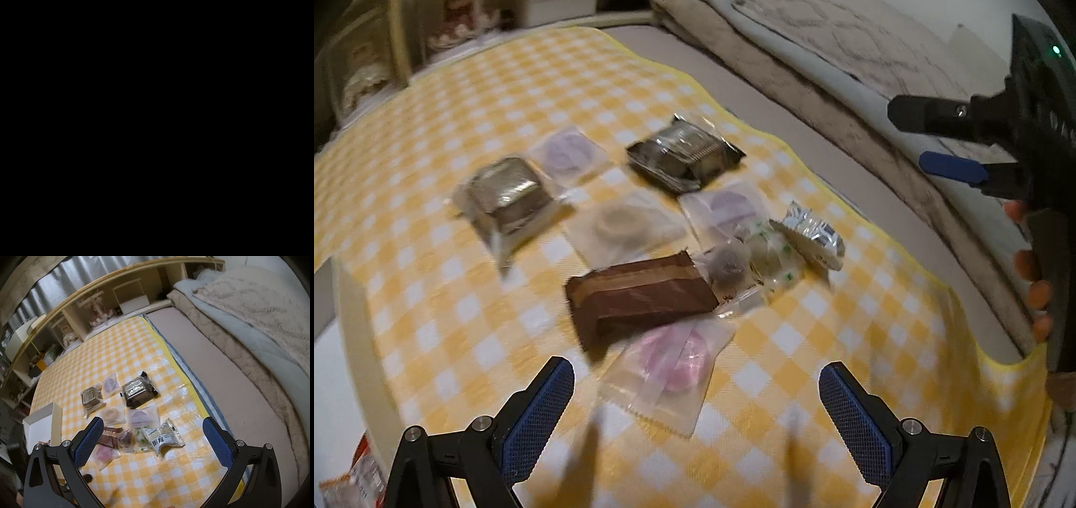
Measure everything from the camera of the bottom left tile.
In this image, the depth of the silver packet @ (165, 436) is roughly 20.2cm.
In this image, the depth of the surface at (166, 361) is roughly 33.8cm.
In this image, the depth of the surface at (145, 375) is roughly 31.3cm.
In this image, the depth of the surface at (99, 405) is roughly 32.0cm.
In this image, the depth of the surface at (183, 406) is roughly 24.9cm.
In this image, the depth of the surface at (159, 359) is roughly 34.7cm.
